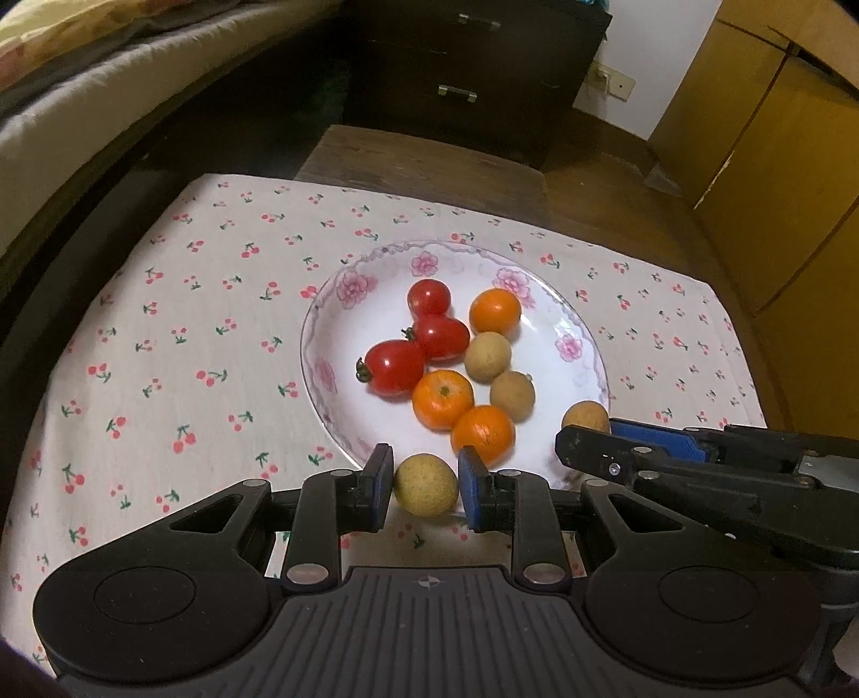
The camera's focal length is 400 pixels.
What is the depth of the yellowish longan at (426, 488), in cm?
15.4
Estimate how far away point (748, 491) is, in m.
0.081
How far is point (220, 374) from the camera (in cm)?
21.5
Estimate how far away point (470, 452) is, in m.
0.139
